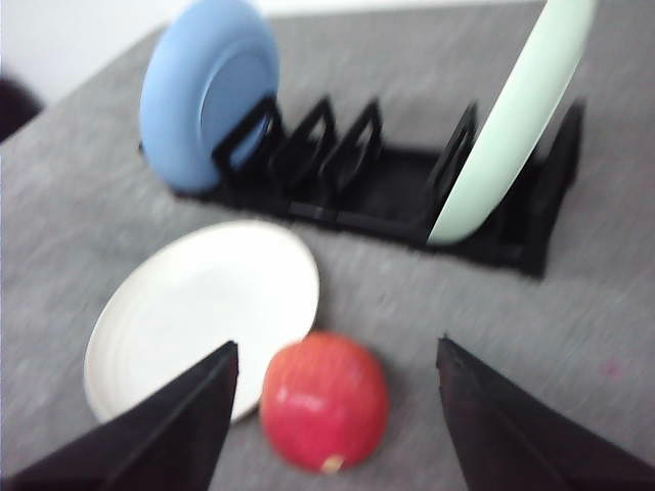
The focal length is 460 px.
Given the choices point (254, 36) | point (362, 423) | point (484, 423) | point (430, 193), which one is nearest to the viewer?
point (484, 423)

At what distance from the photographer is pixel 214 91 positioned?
400 millimetres

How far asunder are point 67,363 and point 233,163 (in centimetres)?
23.9

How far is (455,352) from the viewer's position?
0.381 feet

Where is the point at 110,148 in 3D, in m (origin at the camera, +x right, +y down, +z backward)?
(-0.320, -0.135, -0.659)

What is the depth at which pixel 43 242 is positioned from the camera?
1.804ft

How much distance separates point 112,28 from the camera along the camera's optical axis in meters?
1.029

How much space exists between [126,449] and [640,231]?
0.372 m

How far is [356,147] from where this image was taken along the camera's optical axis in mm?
454

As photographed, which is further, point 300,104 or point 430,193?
point 300,104

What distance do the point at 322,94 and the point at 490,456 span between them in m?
0.556

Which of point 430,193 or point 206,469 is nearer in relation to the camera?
point 206,469

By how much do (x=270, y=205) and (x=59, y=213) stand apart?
31.2cm

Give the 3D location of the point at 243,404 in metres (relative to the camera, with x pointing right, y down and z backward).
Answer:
(-0.064, 0.109, -0.316)

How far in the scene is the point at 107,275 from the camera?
47.9 cm

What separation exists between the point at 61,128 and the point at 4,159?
0.325 feet

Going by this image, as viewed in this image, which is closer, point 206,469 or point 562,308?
point 206,469

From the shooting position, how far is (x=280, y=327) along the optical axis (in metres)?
0.366

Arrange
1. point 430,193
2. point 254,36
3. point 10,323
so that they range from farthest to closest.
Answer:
point 10,323
point 254,36
point 430,193

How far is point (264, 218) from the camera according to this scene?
1.540ft

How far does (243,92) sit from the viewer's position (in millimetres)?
443

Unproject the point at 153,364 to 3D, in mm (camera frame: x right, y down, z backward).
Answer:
(-153, 100, -387)

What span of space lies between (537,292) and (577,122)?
12.4 cm
